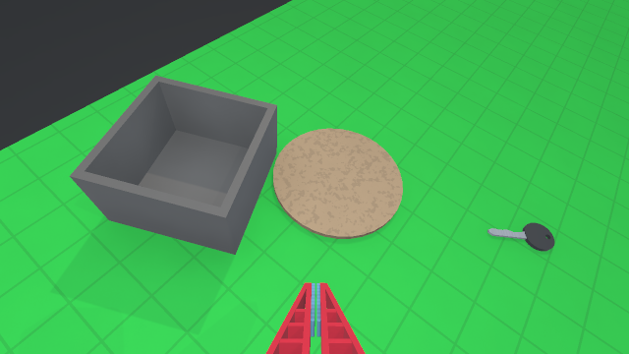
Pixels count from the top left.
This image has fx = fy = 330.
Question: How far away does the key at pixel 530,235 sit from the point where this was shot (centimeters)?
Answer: 24.7

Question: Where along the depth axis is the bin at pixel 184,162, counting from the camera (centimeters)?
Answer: 25.3

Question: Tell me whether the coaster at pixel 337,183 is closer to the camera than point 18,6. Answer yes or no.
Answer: Yes

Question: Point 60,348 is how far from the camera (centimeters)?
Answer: 17.8

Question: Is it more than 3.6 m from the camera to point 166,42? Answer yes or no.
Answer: No

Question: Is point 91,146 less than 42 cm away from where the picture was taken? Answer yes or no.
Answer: Yes

